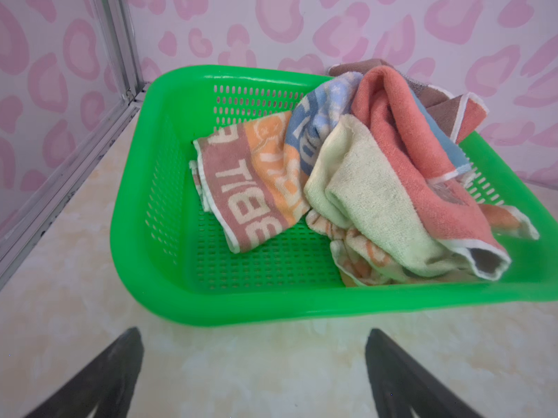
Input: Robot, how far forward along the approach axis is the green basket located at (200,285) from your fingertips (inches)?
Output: Around 4.4 inches to go.
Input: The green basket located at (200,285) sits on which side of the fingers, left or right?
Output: Left, judging by the image.
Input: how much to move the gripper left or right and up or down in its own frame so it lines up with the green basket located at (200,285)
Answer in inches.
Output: The gripper should go 1.9 inches left and 3.0 inches down.
